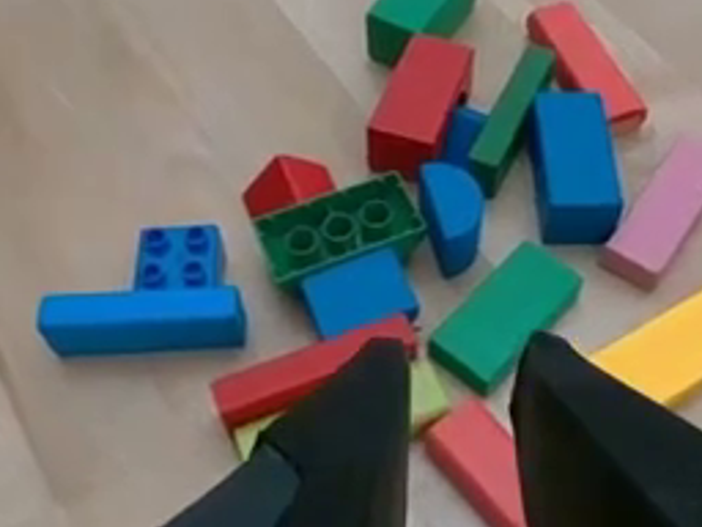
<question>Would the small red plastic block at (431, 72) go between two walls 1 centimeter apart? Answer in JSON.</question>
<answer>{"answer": false}</answer>
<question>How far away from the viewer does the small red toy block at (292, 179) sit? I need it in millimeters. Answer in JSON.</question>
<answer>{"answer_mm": 376}</answer>
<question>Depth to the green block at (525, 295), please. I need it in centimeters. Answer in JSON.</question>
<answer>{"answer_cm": 34.8}</answer>
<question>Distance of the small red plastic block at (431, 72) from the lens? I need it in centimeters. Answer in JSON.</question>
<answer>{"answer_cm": 39.5}</answer>
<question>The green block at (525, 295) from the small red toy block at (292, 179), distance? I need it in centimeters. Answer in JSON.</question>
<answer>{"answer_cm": 10.9}</answer>
